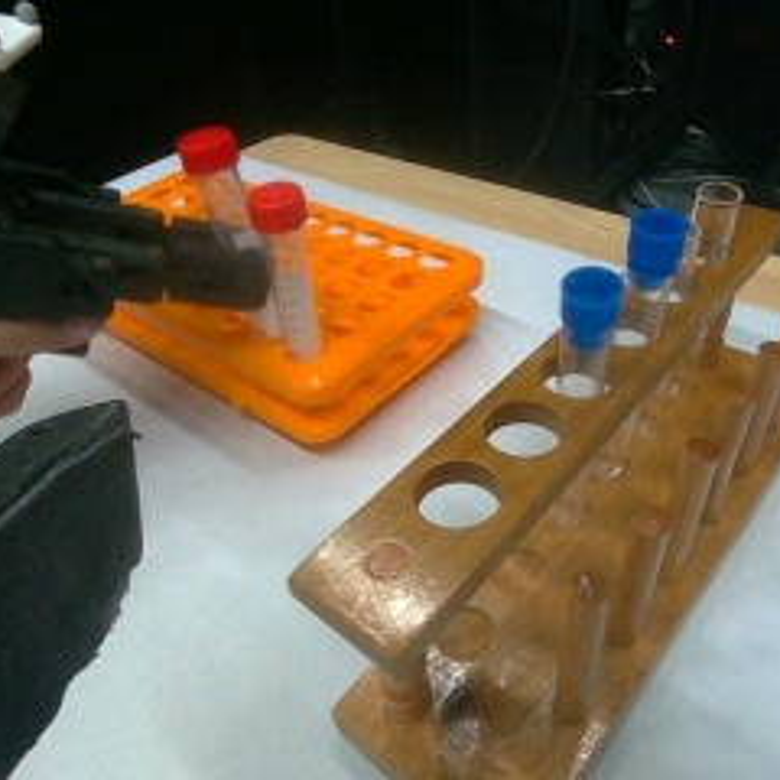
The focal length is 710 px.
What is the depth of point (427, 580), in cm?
16.2
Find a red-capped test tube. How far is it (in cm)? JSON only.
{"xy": [277, 206], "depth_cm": 24.6}
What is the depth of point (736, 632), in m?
0.235
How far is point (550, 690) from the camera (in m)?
0.211
